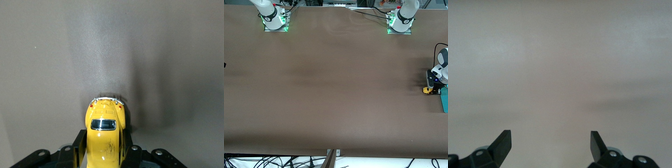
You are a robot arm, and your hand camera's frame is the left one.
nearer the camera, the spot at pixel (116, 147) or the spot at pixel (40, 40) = the spot at pixel (116, 147)
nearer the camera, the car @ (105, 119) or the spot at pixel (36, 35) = the car @ (105, 119)
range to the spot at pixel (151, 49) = 15.0 cm
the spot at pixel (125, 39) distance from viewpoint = 15.1 cm
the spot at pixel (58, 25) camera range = 15.7 cm
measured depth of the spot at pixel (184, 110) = 15.7 cm
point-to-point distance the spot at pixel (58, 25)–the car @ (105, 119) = 12.0 cm
